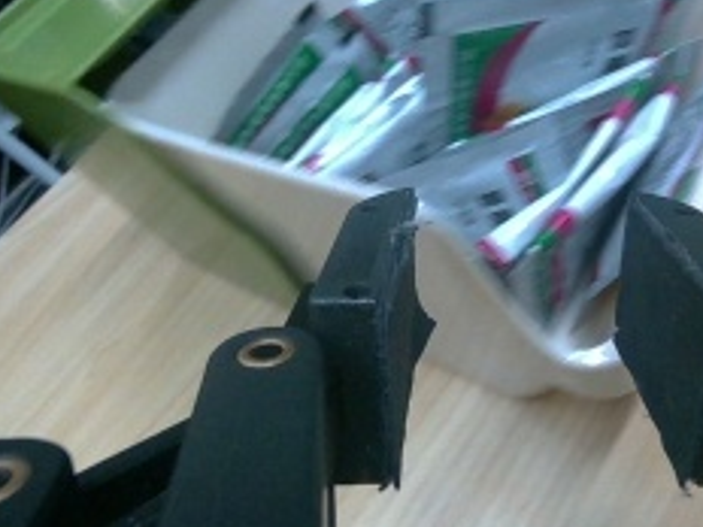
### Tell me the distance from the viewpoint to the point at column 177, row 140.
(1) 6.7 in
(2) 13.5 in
1

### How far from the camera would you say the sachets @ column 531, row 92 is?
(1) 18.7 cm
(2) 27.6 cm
1

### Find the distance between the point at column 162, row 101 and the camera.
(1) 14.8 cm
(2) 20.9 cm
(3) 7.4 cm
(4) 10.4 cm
2

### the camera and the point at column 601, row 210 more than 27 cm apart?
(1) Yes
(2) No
2

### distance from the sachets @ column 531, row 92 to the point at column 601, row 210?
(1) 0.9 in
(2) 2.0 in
2

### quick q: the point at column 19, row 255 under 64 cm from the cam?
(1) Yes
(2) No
1

